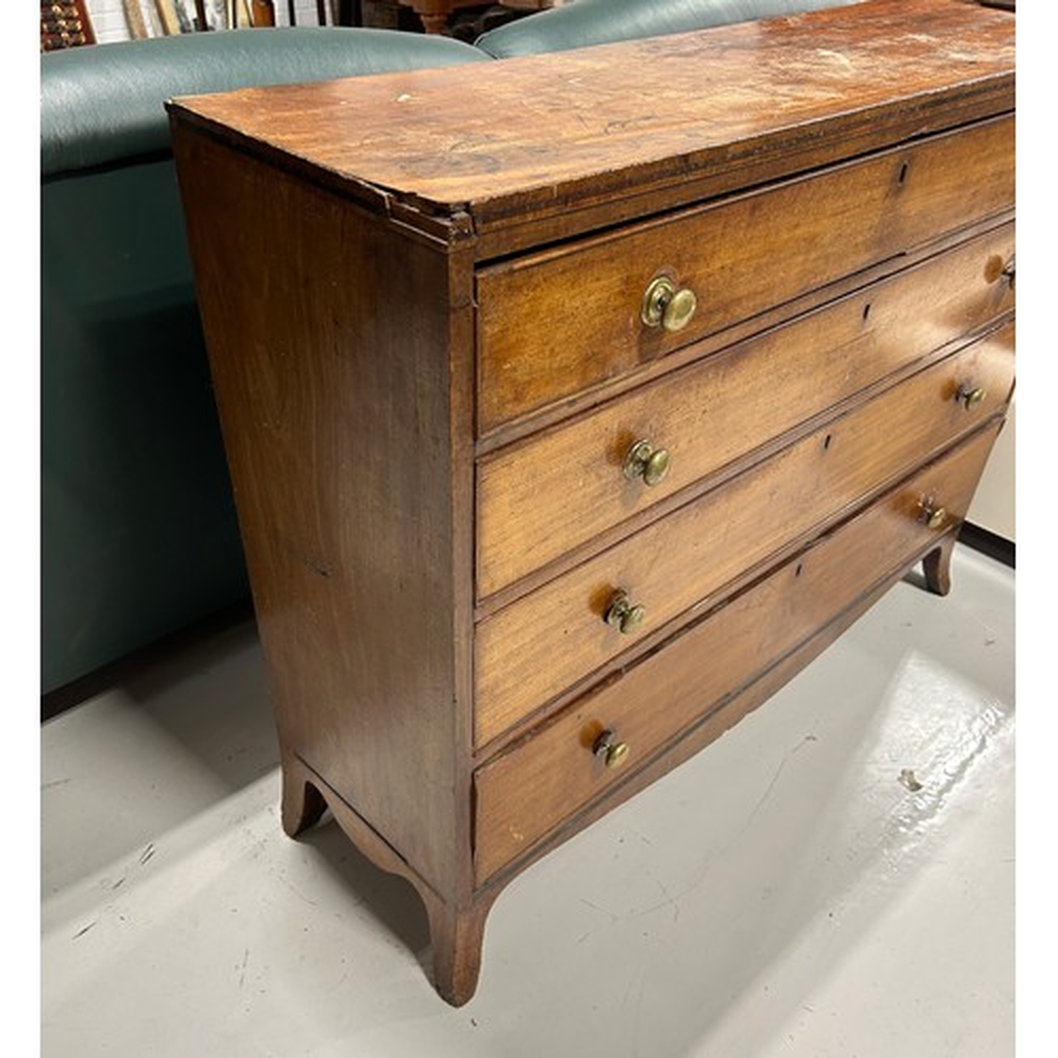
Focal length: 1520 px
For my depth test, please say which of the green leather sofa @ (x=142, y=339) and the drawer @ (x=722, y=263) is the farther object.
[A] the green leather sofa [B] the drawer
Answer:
A
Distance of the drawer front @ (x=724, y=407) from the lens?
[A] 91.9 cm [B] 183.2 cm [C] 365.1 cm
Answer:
B
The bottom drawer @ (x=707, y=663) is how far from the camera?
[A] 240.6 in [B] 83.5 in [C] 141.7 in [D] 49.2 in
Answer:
B
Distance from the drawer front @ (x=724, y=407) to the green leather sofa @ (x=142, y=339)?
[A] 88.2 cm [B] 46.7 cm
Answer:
A
